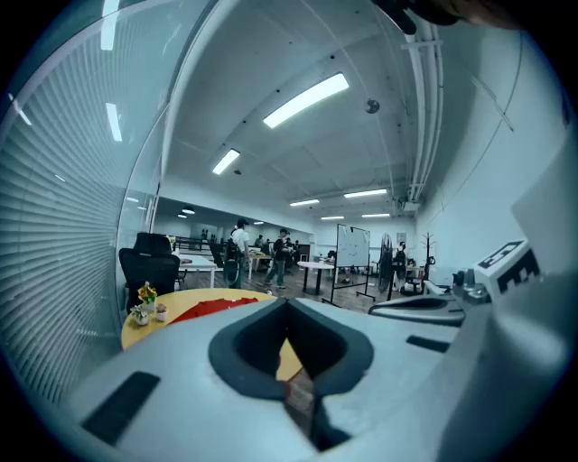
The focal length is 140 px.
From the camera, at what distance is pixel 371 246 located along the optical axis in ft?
18.40

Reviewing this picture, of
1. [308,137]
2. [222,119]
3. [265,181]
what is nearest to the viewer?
[222,119]

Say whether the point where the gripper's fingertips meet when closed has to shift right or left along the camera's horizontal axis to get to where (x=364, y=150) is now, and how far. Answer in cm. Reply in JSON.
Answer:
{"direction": "right", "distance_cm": 194.5}

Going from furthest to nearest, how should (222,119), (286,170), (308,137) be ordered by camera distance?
(286,170) > (308,137) > (222,119)

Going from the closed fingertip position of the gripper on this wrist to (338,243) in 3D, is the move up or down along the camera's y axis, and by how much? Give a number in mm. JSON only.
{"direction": "down", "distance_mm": 198}

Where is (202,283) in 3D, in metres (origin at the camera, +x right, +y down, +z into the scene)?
(-2.037, 1.295, 2.888)

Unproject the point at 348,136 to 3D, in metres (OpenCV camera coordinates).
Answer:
(1.397, -2.141, 2.574)

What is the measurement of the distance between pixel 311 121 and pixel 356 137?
1106mm

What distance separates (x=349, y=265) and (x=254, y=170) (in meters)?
4.08

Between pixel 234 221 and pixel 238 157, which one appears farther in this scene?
pixel 234 221

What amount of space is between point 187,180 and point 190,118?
1.88 meters

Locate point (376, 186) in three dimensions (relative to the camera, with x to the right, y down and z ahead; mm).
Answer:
(3268, -1627, 4318)

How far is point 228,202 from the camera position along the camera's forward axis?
444.2 centimetres

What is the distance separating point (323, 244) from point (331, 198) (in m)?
2.15

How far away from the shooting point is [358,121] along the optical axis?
2.12 meters

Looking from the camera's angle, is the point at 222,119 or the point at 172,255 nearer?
the point at 172,255

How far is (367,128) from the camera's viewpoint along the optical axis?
2.23 m

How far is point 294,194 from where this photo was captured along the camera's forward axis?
5.88 m

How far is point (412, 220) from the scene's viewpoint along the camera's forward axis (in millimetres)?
4816

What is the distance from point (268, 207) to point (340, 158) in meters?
3.30

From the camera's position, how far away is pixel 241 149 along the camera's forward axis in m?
3.34

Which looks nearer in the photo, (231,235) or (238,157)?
(231,235)

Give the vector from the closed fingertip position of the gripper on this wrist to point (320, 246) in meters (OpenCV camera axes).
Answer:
(1.574, 0.705, 6.166)

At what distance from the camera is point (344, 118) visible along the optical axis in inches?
83.96

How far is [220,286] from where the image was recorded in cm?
301.1

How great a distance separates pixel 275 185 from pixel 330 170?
7.288ft

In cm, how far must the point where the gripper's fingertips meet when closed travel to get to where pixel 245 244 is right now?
259.8
